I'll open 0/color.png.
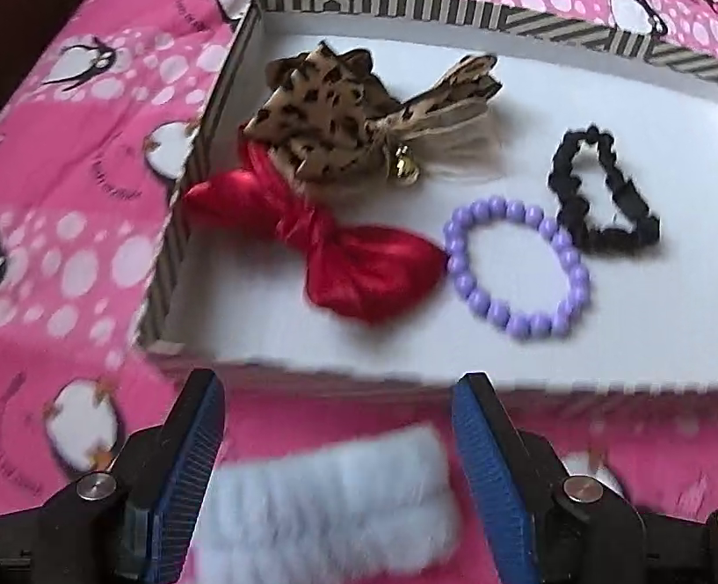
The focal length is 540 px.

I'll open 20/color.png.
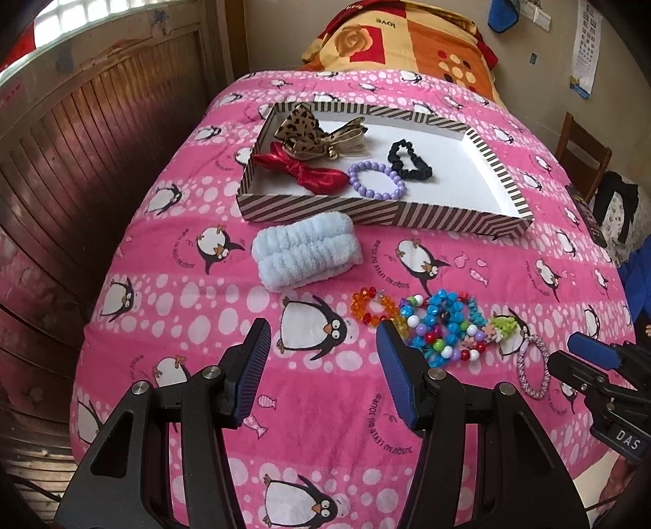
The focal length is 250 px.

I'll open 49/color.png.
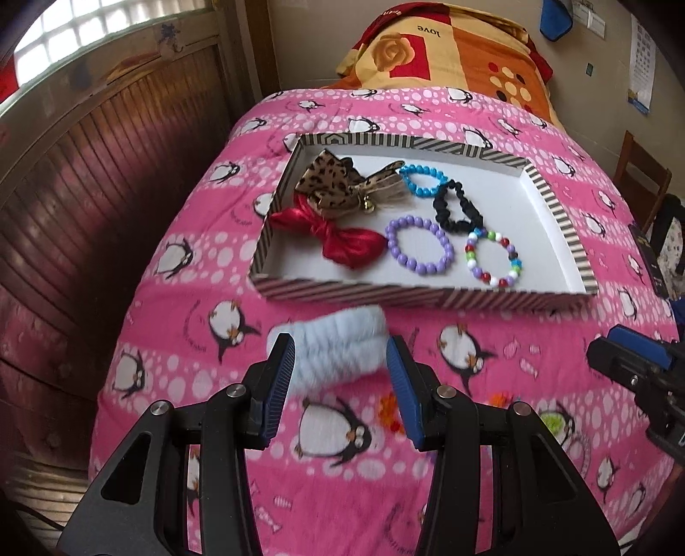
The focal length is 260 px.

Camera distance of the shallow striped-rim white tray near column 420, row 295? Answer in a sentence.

I'd say 188 mm.

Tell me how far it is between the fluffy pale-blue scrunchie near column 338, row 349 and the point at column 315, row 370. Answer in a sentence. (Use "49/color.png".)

I'd say 20 mm.

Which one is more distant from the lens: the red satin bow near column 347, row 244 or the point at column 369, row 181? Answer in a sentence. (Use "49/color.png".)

It's the point at column 369, row 181.

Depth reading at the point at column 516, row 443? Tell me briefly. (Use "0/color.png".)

94 mm.

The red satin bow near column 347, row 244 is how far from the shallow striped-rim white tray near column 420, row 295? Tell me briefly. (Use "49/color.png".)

78 mm or so.

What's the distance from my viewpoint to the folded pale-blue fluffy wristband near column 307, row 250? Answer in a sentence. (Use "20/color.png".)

It's about 181 mm away.

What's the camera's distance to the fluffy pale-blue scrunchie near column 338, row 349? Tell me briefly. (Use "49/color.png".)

Estimated at 158 mm.

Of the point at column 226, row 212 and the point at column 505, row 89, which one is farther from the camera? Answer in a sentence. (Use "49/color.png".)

The point at column 505, row 89 lies farther out.

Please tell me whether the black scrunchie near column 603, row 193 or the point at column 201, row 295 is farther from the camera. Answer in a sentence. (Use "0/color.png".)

The black scrunchie near column 603, row 193 is deeper.

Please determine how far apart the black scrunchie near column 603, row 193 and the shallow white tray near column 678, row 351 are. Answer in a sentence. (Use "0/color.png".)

It comes to 89 mm.

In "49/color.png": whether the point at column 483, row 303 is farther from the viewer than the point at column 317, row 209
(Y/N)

N

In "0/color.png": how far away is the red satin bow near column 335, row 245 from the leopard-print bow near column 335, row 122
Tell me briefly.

Looks like 49 mm.

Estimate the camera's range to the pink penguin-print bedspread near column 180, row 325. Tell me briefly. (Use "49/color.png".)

About 206 mm from the camera.

